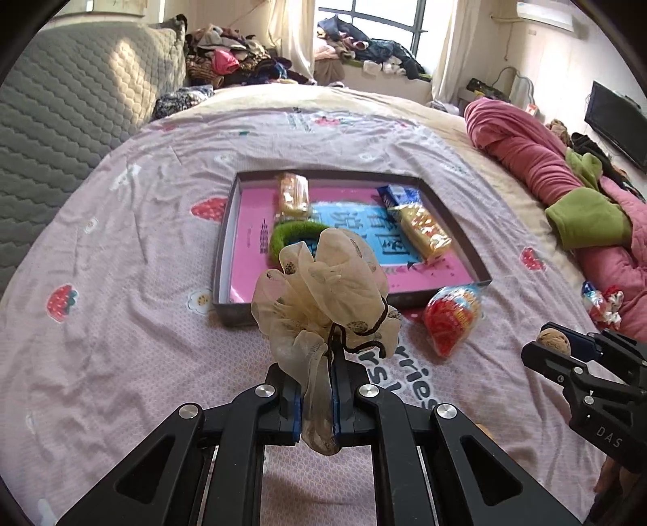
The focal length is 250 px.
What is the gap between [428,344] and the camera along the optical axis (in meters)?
0.222

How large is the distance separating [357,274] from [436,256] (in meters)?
0.221

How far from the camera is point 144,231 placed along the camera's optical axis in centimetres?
27.8

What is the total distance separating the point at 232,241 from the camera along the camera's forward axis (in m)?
0.280

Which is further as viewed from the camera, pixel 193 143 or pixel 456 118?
pixel 456 118

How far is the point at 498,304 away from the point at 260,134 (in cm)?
55.6

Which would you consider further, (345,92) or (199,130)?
(345,92)

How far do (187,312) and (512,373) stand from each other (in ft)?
1.123

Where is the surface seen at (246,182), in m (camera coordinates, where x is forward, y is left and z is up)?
(0.343, 0.110, 0.142)

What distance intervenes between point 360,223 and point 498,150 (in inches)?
30.22

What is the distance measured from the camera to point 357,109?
2.680ft

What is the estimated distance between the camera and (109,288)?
0.213 meters

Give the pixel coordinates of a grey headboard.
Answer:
[68,105]

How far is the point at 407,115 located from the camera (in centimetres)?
88.5

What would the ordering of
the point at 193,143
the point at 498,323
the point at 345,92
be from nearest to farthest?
the point at 498,323, the point at 193,143, the point at 345,92

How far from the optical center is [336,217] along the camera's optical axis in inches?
12.92

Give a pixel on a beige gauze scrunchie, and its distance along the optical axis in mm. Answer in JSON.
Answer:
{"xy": [323, 295], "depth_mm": 97}

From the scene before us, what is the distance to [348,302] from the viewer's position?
9.8 centimetres

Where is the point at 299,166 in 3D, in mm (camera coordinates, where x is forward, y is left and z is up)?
(385, 33, 183)
